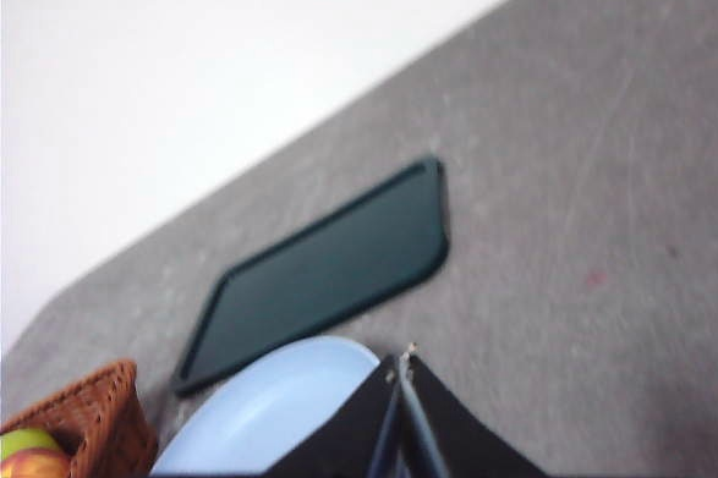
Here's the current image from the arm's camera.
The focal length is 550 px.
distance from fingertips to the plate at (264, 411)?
It's 27.4 centimeters.
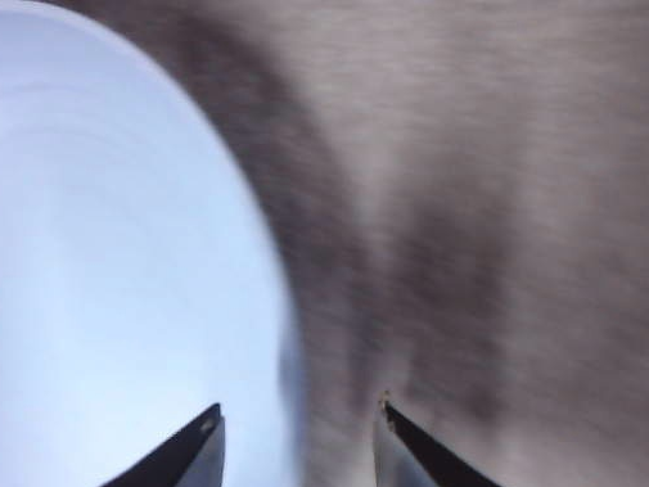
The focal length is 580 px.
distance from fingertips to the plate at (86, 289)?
It's 9.7 centimeters.
